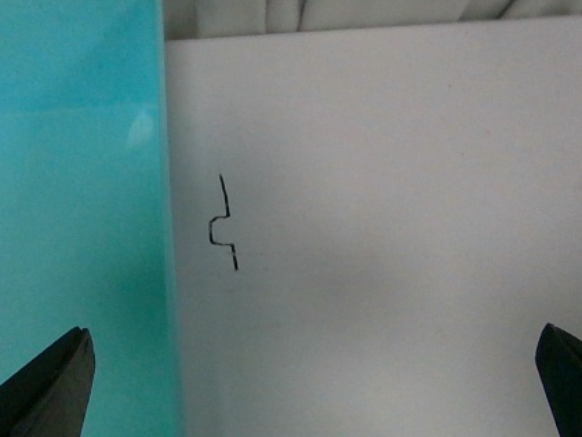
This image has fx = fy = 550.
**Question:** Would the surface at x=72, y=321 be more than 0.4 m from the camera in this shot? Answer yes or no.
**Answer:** no

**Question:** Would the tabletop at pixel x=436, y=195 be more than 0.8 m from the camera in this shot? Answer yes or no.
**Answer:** no

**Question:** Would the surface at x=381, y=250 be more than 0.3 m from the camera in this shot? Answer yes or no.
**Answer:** yes

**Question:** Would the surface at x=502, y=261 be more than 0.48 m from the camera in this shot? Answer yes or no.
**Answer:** no

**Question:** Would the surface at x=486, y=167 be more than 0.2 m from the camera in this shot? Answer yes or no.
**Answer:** yes

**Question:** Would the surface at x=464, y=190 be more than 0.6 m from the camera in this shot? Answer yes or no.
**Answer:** no

